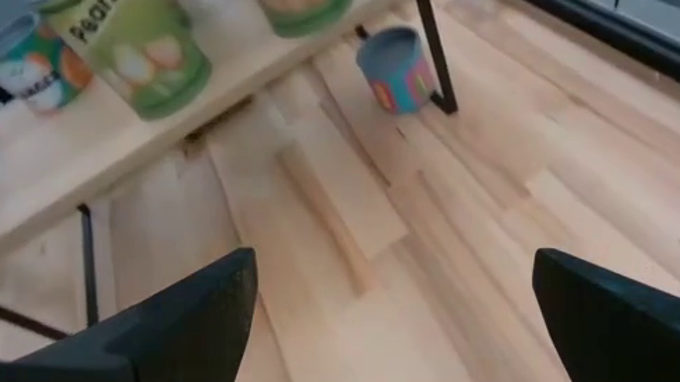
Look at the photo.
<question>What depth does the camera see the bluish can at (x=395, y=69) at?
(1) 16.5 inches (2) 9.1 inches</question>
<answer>1</answer>
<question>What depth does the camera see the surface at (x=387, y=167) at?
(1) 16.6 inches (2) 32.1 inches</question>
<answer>1</answer>
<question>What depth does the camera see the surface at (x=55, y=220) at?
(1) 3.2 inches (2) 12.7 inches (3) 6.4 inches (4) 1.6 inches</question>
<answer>2</answer>
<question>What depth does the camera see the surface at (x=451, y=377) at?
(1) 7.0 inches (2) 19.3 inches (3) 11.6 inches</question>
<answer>3</answer>
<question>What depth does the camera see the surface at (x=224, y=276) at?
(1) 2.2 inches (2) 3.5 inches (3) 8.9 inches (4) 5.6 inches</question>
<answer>2</answer>
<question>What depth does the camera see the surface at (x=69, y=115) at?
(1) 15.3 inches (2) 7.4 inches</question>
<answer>1</answer>
